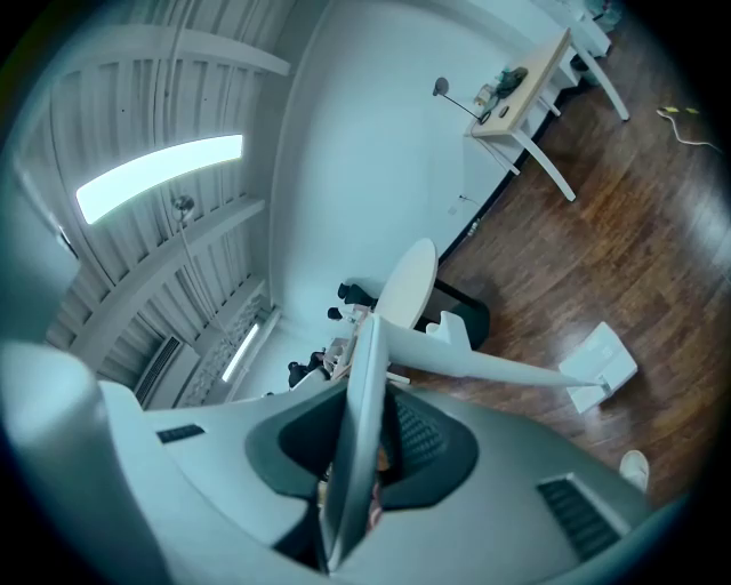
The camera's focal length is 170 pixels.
Say the depth of the surface at x=282, y=154. Tell me briefly.
=> The surface at x=282, y=154 sits about 1.74 meters away.
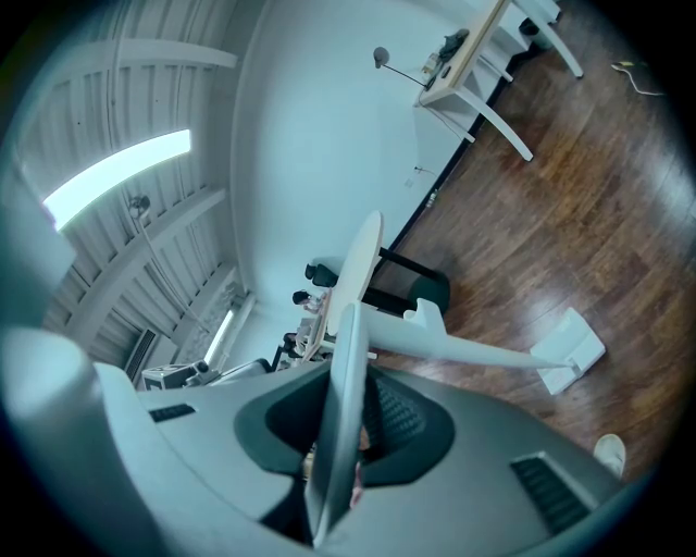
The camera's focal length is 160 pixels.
Say the depth of the surface at x=431, y=206. Tell me briefly.
=> The surface at x=431, y=206 sits about 1.80 meters away.
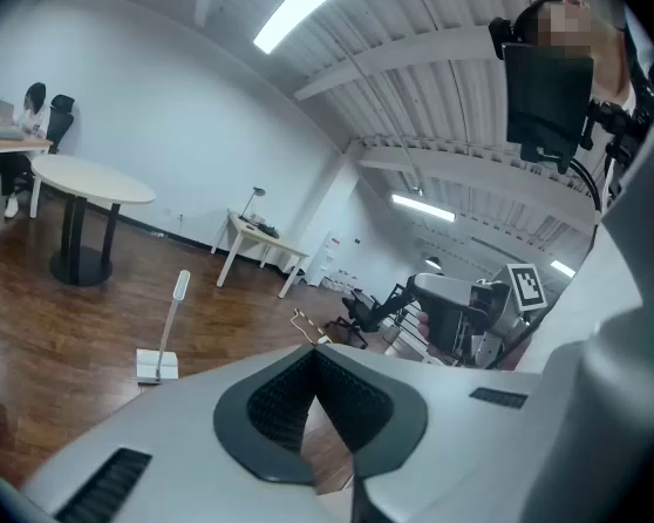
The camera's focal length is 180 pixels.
Say the depth of the surface at x=240, y=124. Tell me briefly.
=> The surface at x=240, y=124 sits about 1.87 meters away.
